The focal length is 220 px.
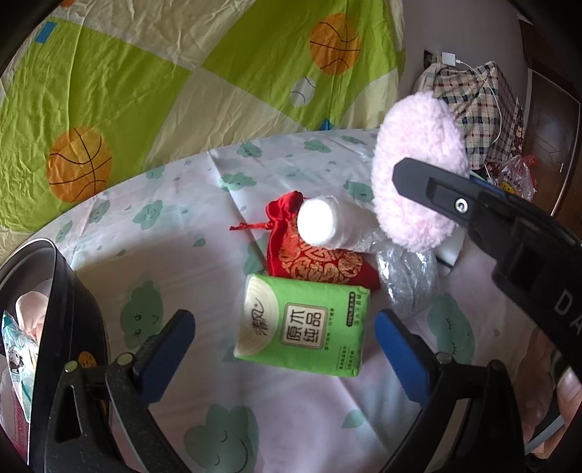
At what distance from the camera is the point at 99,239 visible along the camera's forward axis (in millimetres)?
218

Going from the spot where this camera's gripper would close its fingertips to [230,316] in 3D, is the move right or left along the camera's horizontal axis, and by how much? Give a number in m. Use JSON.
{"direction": "left", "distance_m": 0.037}

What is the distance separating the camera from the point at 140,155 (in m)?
0.32

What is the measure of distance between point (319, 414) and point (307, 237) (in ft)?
0.36

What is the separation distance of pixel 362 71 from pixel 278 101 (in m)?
0.23

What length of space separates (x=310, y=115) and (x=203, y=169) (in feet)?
0.87

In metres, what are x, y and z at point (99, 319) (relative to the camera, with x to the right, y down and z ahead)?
(-0.157, 0.060, 0.134)

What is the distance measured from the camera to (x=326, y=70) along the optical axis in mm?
350

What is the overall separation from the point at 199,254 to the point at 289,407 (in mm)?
148

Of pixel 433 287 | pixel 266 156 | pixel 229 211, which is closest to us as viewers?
pixel 433 287

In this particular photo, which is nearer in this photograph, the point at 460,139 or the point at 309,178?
the point at 460,139

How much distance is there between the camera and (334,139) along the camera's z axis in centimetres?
40.9

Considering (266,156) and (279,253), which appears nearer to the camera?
(279,253)

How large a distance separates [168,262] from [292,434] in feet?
0.56

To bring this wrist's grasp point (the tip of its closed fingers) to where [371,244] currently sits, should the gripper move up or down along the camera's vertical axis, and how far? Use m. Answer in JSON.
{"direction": "up", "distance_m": 0.038}

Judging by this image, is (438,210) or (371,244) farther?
(371,244)

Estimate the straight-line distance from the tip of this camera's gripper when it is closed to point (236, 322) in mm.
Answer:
38

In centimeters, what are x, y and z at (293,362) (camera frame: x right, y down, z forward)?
(0.5, 5.8, 10.2)

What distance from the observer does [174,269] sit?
0.18 meters

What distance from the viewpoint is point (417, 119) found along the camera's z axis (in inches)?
3.06

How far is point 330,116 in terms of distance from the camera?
438 millimetres

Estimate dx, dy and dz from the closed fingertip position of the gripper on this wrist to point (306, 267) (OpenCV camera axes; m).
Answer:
(0.014, -0.023, 0.014)

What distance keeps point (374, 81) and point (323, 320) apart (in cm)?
55.6

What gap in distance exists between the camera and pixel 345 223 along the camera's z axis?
135 millimetres

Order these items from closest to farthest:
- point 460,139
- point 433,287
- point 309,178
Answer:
point 460,139 < point 433,287 < point 309,178

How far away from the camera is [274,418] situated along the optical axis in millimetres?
98

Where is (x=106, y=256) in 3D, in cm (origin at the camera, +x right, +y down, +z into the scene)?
(-20.4, 0.8, 19.6)
